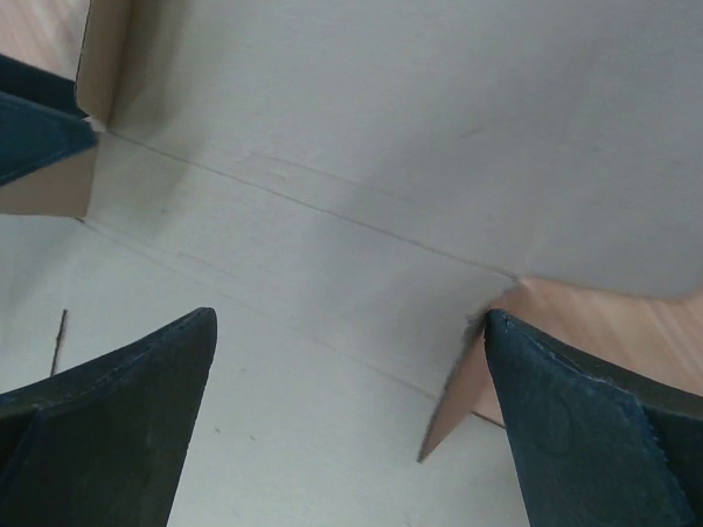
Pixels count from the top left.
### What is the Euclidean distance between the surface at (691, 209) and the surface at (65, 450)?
7.5 inches.

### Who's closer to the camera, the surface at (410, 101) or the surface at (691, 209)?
The surface at (691, 209).

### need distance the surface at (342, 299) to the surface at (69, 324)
7.9 inches.

